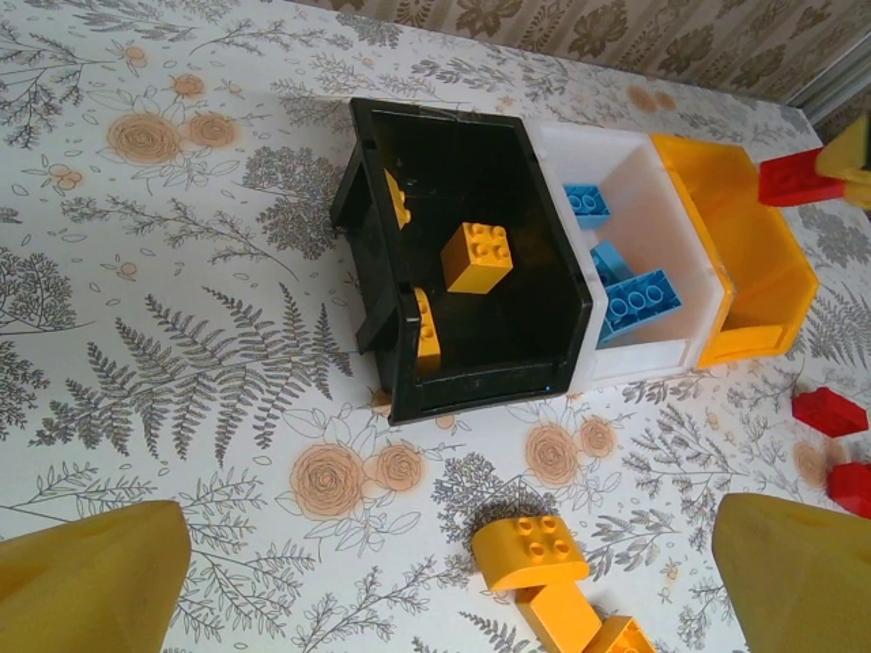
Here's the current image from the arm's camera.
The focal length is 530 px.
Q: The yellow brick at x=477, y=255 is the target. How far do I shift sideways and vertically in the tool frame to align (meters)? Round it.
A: The gripper should go 0.02 m right and 0.03 m down.
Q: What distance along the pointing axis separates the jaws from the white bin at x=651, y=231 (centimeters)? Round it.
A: Roughly 33 cm ahead of the tips.
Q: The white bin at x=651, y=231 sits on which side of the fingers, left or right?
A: Right.
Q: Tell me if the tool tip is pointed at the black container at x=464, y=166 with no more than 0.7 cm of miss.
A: no
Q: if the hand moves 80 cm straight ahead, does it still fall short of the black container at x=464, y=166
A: no
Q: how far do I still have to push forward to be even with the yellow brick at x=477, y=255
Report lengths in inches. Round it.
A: The yellow brick at x=477, y=255 is 10 in ahead.
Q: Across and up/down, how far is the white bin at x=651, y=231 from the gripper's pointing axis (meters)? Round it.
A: The sideways and vertical offset from the gripper's axis to the white bin at x=651, y=231 is 0.16 m right and 0.04 m down.
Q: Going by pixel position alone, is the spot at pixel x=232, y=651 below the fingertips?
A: Yes.
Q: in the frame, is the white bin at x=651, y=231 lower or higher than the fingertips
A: In the frame, the white bin at x=651, y=231 appears higher than the fingertips.
